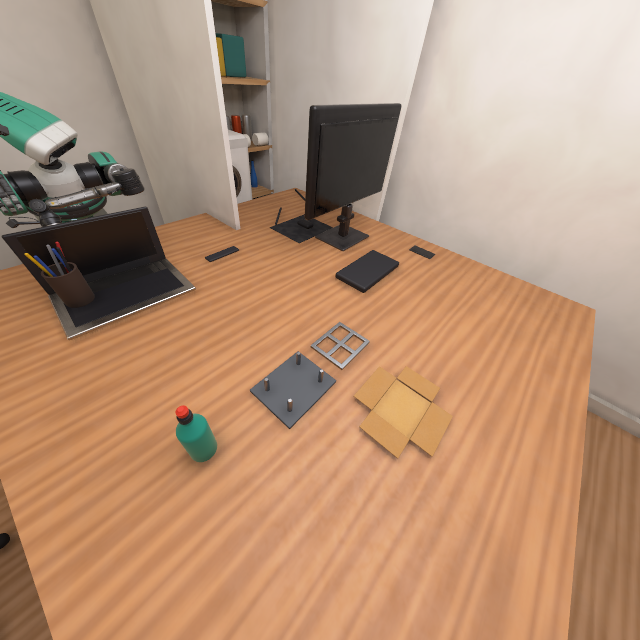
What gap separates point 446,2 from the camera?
1308mm

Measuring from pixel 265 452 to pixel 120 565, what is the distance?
343 millimetres

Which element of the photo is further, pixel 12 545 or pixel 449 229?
pixel 449 229

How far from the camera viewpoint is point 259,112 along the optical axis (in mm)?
2076

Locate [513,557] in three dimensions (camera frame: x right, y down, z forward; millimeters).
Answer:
(440, 540, 599)

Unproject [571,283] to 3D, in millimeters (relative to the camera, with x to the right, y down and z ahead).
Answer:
(1459, -212, 1529)

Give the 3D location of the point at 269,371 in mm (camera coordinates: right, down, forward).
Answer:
(-172, 175, 895)

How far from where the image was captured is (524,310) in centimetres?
126.5

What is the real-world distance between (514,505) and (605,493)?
52.57 inches

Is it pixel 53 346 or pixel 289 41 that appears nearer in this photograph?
pixel 53 346

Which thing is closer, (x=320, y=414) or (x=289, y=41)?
(x=320, y=414)

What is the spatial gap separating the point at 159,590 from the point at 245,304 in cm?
85.1

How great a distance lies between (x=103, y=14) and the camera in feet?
4.575

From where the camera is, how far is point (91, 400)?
771mm

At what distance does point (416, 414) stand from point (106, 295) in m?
1.246

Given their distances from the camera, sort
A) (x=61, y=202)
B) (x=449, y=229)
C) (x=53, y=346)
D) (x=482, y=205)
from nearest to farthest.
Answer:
(x=53, y=346), (x=61, y=202), (x=482, y=205), (x=449, y=229)

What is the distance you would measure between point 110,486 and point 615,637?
190.3 centimetres

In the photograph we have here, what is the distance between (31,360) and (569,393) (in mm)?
1823

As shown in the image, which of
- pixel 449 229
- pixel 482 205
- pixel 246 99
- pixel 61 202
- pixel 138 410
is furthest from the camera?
pixel 246 99

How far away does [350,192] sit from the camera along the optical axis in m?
1.406

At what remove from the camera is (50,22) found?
1413 mm

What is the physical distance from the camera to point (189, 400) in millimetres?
797

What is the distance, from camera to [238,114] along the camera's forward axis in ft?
7.081
